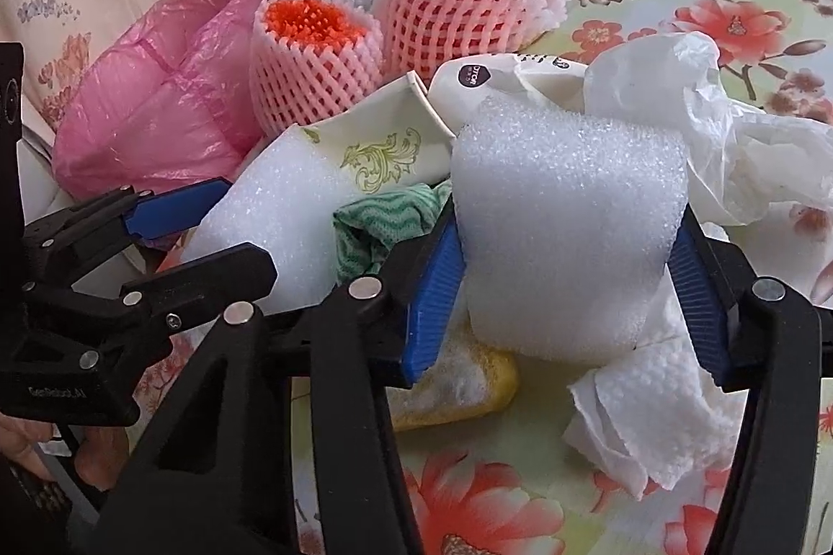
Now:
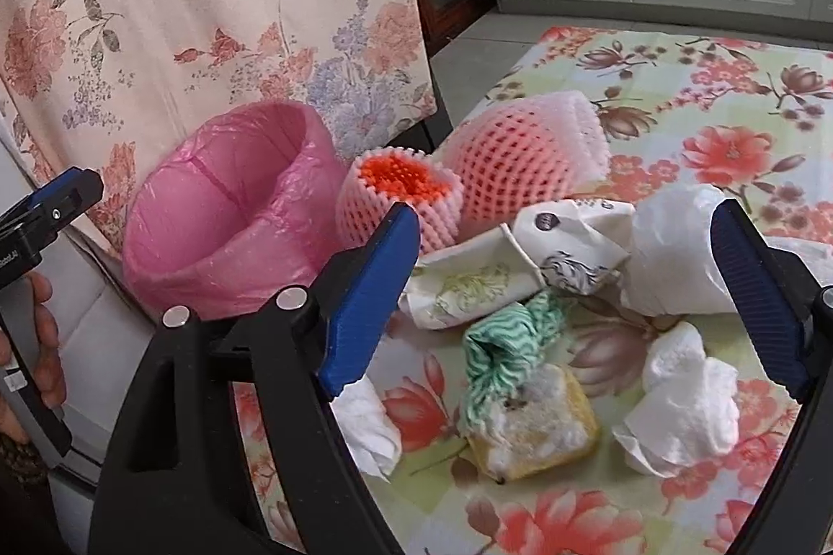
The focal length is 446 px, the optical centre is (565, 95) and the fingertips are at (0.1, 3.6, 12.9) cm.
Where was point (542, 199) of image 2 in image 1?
[477, 50]
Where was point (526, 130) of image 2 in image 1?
out of view
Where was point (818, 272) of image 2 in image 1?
out of view
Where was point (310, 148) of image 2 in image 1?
[233, 4]
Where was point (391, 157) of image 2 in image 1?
[304, 0]
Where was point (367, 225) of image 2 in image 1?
[272, 85]
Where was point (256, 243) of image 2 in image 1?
[160, 110]
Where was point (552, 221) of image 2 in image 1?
[480, 75]
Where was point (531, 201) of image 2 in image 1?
[462, 53]
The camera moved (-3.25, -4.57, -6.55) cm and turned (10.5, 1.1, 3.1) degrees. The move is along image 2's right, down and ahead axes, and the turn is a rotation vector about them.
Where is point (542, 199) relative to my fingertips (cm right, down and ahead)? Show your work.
In image 1: (477, 50)
Lens distortion: small
Corrected for the turn = (477, 50) rotated by (-10.5, -1.1, -3.1) degrees = (468, 137)
Shift in x = 468 - 542 = -74 px
Pixels from centre = 468 - 565 = -97 px
Depth = (focal length · move right - pixels from centre · move ahead) / shift = (446 · (-3.25) - (-97) · (-6.55)) / (-74) = (-1449.5 - 635.35) / (-74) = -2084.85 / (-74) = 28.2 cm
Right of the camera ≈ -1.5 cm
Down from the camera ≈ 6.7 cm
Offset = (right, down, depth) - fingertips = (-1.5, 6.7, 28.2) - (0.1, 3.6, 12.9) = (-1.6, 3.1, 15.3) cm
If I closed now, would that point be between the fingertips? no
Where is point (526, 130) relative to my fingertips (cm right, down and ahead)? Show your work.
In image 1: out of view, so can't triangulate
Depth ≈ 27.4 cm
Right of the camera = (x - centre x) · depth / focal length = (526 - 565) · 27.4 / 446 = -2.4 cm
Down from the camera = (y - centre y) · depth / focal length = (130 - 95) · 27.4 / 446 = 2.2 cm
Offset = (right, down, depth) - fingertips = (-2.4, 2.2, 27.4) - (0.1, 3.6, 12.9) = (-2.5, -1.4, 14.5) cm
If I closed now, would that point be between the fingertips? no
